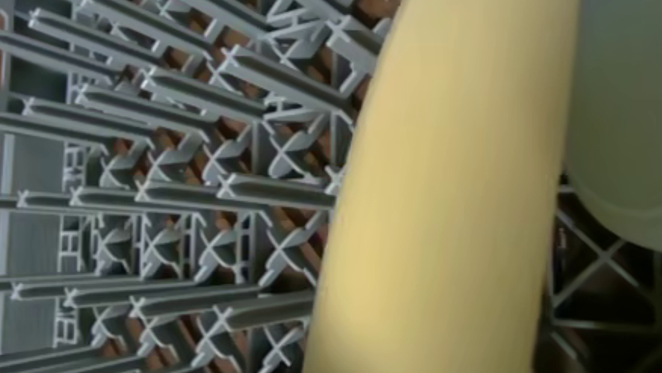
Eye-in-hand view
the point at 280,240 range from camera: 27.4 cm.
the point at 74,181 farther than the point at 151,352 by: 5.8 cm.
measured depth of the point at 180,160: 33.3 cm.
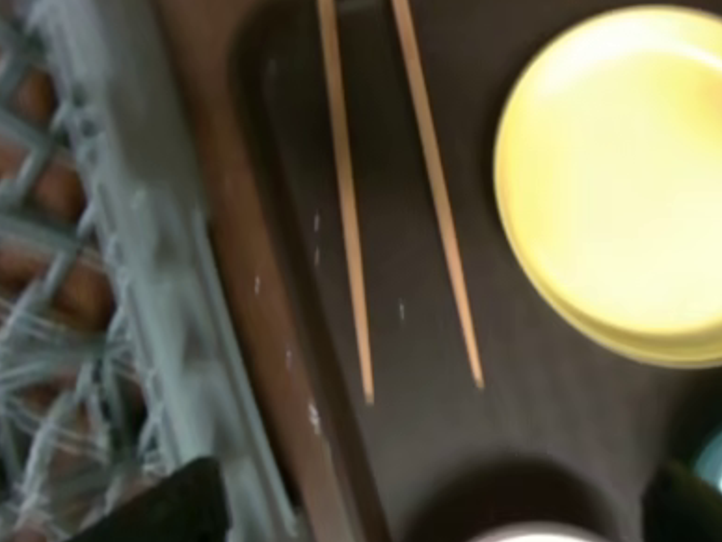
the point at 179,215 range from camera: 26.1 cm.
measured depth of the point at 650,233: 30.2 cm.
